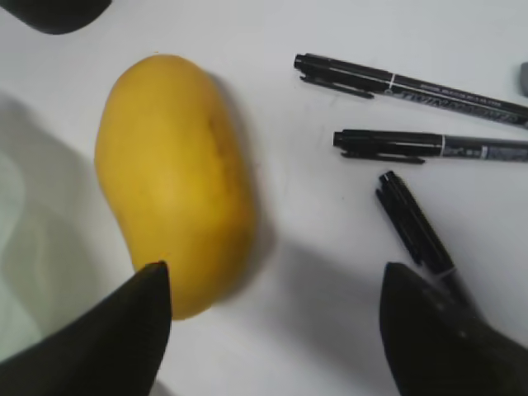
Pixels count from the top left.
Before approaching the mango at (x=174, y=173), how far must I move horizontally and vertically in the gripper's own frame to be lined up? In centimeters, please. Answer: Shift 3.9 cm to the left and 2.1 cm up.
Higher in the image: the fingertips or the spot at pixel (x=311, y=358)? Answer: The fingertips are higher in the image.
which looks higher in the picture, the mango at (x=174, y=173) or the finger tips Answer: The mango at (x=174, y=173) is higher in the picture.
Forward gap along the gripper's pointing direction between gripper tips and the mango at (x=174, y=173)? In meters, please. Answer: Estimated 0.054 m.
